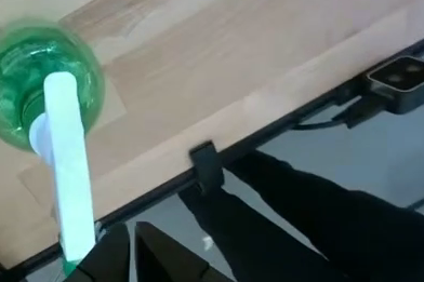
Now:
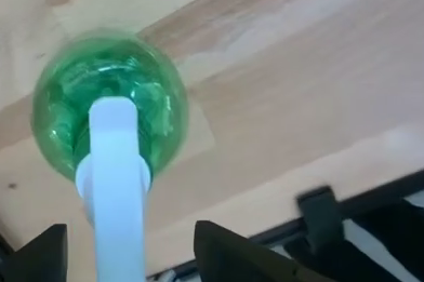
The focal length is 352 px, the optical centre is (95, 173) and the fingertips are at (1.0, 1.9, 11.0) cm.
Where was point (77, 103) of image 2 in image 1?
[17, 81]
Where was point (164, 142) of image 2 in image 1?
[88, 108]
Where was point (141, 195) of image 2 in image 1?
[84, 143]
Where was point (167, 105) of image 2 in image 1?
[88, 80]
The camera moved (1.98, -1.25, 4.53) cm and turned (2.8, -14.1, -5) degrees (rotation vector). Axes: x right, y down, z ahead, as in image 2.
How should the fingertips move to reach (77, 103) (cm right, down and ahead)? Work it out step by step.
Match in image 1: (17, 81)
Lens distortion: small
With the camera's turn undone = (17, 81) rotated by (-2.8, 14.1, 5) degrees = (112, 98)
Parallax in x = 112 - 77 = 35 px
Pixels from centre = 112 - 95 = 17 px
Depth = (focal length · move right - pixels from centre · move ahead) / parallax = (352 · 1.98 - 17 · 4.53) / 35 = (696.96 - 77.01) / 35 = 619.95 / 35 = 17.7 cm
Right of the camera = (x - centre x) · depth / focal length = (77 - 95) · 17.7 / 352 = -0.9 cm
Down from the camera = (y - centre y) · depth / focal length = (103 - 173) · 17.7 / 352 = -3.5 cm
From the fingertips = (right, down, depth) - fingertips = (-0.9, -3.5, 17.7) - (1.0, 1.9, 11.0) = (-1.9, -5.4, 6.7) cm
Would the fingertips close on that exact spot? no
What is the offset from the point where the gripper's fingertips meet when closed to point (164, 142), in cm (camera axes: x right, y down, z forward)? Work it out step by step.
Match in image 1: (88, 108)
Lens distortion: small
With the camera's turn undone = (88, 108) rotated by (-2.8, 14.1, 5) degrees = (181, 128)
Parallax in x = 181 - 164 = 17 px
Pixels from centre = 181 - 95 = 86 px
Depth = (focal length · move right - pixels from centre · move ahead) / parallax = (352 · 1.98 - 86 · 4.53) / 17 = (696.96 - 389.58) / 17 = 307.38 / 17 = 18.1 cm
Right of the camera = (x - centre x) · depth / focal length = (164 - 95) · 18.1 / 352 = 3.5 cm
Down from the camera = (y - centre y) · depth / focal length = (142 - 173) · 18.1 / 352 = -1.6 cm
From the fingertips = (right, down, depth) - fingertips = (3.5, -1.6, 18.1) - (1.0, 1.9, 11.0) = (2.5, -3.5, 7.1) cm
Would the fingertips close on that exact spot? no
